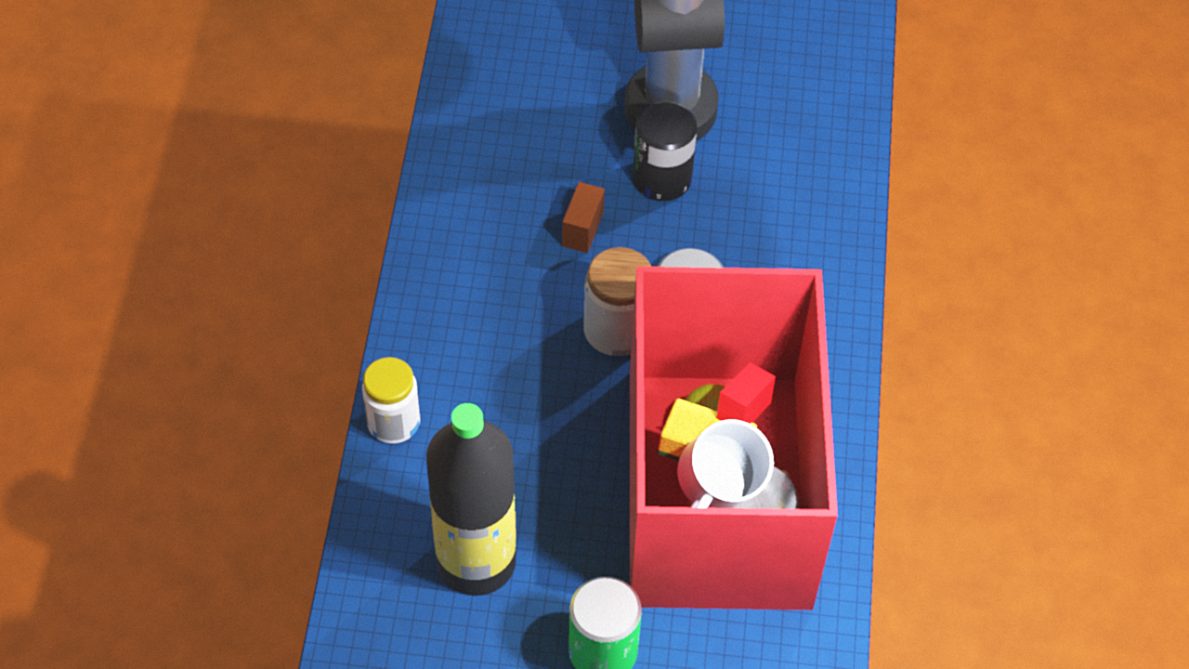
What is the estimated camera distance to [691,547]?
6.882 feet

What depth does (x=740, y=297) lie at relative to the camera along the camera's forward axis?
223.4 centimetres

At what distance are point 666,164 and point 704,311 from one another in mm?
267

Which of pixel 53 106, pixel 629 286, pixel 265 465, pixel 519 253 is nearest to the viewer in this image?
pixel 629 286

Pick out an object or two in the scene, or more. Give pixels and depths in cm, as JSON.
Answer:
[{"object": "bottle", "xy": [472, 503], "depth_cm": 204.3}, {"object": "jar", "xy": [611, 299], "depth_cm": 229.6}]

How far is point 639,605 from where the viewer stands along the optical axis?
2.103 metres

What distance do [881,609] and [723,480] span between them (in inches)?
39.63

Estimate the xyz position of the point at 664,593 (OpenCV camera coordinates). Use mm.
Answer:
(75, 278, 2189)

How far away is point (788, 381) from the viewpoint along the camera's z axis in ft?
7.798

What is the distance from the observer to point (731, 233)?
249.4 cm

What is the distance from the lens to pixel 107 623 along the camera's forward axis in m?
3.037

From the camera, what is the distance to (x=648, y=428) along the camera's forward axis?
2338 mm

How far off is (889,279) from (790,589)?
4.302 ft

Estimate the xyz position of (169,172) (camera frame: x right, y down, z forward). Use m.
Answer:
(-0.731, -0.279, 3.496)

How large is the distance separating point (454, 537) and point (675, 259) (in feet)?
1.635

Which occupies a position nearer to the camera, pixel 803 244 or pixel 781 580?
pixel 781 580

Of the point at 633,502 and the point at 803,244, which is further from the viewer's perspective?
the point at 803,244

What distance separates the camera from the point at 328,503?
3.155 metres
